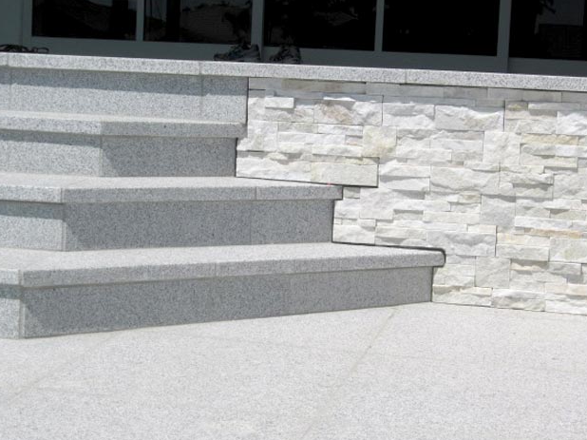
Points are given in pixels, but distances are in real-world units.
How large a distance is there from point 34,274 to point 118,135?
1.20m

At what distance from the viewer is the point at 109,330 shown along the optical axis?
5061 millimetres

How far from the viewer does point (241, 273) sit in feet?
17.3

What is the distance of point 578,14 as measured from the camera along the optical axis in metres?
8.87

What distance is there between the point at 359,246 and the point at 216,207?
89cm

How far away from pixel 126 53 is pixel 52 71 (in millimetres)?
3453

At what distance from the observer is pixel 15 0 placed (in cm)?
975

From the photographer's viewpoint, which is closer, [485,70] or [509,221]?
[509,221]

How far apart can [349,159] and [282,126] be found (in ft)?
1.41

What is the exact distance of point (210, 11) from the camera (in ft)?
30.8

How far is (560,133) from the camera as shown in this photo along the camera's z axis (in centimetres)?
558

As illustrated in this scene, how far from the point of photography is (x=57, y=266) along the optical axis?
4846 millimetres

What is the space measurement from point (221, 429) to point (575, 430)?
132 centimetres

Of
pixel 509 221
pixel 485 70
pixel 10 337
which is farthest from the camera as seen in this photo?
pixel 485 70

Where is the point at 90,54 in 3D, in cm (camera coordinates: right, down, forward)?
(-191, -156, 965)

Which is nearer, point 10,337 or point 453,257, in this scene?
point 10,337

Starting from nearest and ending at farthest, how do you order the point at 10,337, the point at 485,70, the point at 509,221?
1. the point at 10,337
2. the point at 509,221
3. the point at 485,70

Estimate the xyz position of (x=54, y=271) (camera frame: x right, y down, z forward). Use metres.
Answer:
(-1.11, 0.24, 4.78)

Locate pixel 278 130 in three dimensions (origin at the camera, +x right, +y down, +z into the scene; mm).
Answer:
(-86, -519, 5955)

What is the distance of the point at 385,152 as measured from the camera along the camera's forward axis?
583cm

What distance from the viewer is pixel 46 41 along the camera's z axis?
9.75 meters

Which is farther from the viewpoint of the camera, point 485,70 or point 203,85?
point 485,70

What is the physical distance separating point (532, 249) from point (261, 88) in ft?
5.88
